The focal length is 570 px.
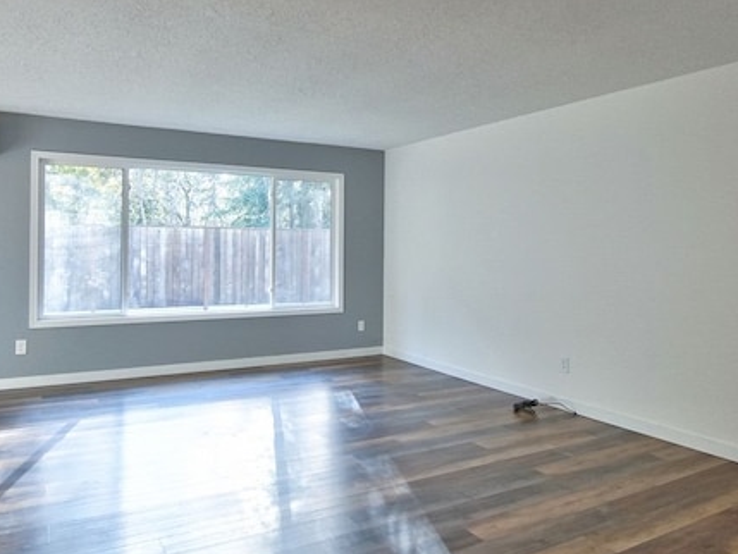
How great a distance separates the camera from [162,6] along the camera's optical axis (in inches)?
104

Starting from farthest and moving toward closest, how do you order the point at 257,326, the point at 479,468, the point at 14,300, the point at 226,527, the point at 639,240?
1. the point at 257,326
2. the point at 14,300
3. the point at 639,240
4. the point at 479,468
5. the point at 226,527

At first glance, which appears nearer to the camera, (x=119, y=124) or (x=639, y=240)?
(x=639, y=240)

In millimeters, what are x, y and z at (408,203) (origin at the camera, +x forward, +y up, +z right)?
(6419, 835, 451)

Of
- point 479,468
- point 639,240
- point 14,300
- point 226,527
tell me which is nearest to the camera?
point 226,527

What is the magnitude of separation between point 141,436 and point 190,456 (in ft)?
1.88

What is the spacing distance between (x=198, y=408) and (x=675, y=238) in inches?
145

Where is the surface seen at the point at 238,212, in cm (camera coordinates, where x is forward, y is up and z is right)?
(613, 70, -140)

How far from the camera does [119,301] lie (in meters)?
5.59

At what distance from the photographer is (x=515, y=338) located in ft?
16.5

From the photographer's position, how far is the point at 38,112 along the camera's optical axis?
4995 millimetres

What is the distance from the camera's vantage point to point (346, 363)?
628cm

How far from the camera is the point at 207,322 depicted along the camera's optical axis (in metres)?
5.92

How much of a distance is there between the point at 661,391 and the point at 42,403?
4.65 m

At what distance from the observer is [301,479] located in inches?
126

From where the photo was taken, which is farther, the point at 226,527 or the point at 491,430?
the point at 491,430

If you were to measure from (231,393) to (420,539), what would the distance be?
2.88 m

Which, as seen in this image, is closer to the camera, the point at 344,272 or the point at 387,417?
the point at 387,417

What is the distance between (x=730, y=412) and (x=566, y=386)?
1245 millimetres

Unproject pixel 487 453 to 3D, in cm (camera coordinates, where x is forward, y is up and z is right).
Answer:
(357, -108, 73)

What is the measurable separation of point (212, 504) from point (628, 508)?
2.04 m

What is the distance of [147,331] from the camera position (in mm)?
5643

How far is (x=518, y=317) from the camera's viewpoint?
498 centimetres
